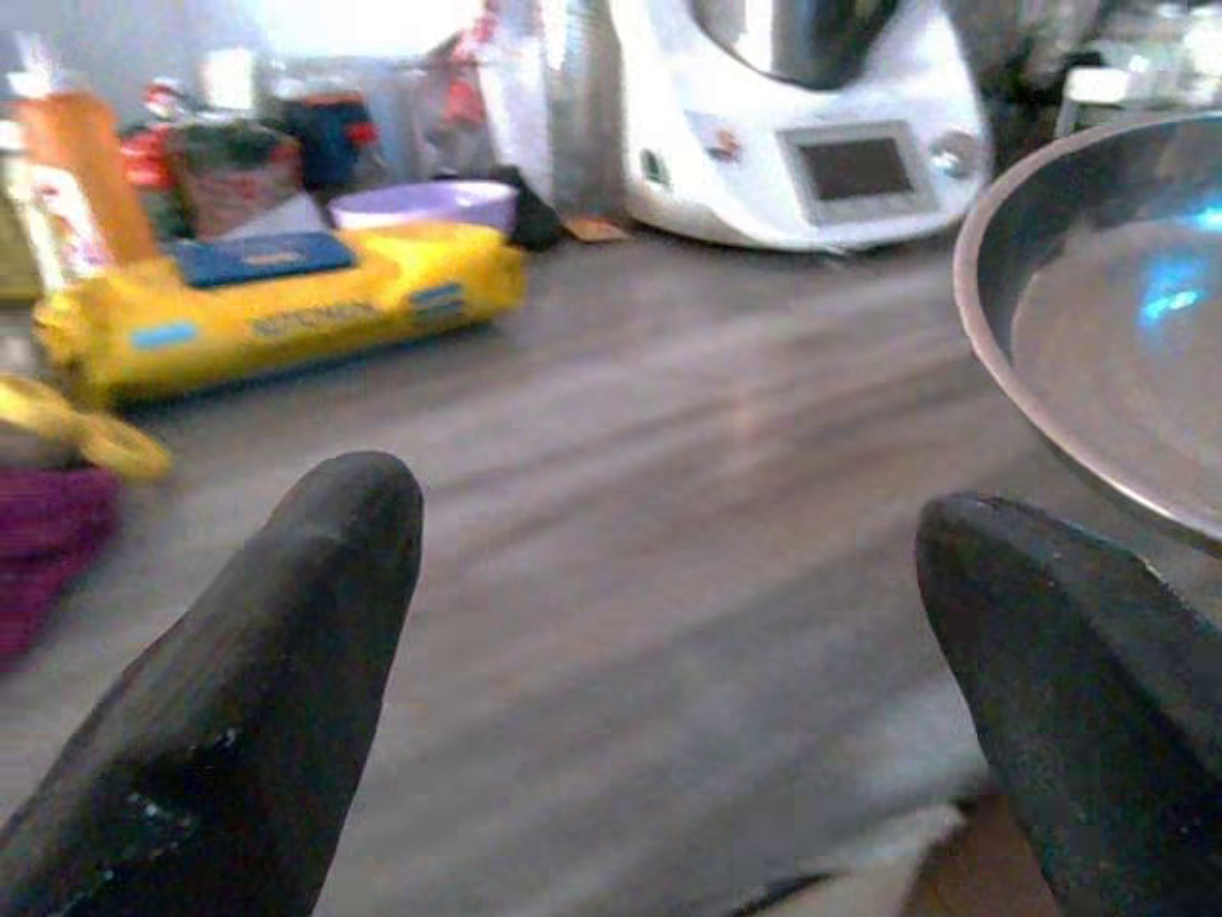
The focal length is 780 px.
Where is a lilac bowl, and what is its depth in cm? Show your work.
Position in the image: (461, 205)
Opposite edges: (333, 201), (514, 208)
Size in pixels = √((514 − 333)² + (208 − 201)²) = 181 px
True size ≈ 13.1 cm
Distance from the camera = focal length × true size / size in pixels = 780 × 13.1 / 181 = 56.5 cm
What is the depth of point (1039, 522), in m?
0.084
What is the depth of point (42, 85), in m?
0.436
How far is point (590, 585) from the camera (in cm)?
24.8
